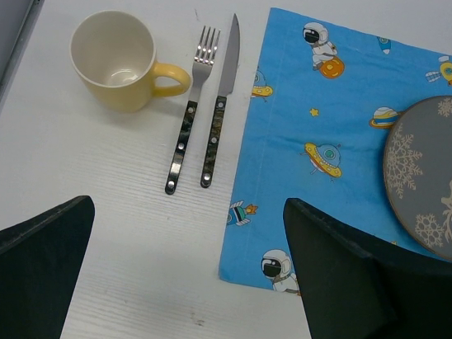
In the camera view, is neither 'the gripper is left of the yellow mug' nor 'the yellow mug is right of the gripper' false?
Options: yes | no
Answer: no
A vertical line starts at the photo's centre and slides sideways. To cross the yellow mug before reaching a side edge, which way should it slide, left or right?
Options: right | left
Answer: left
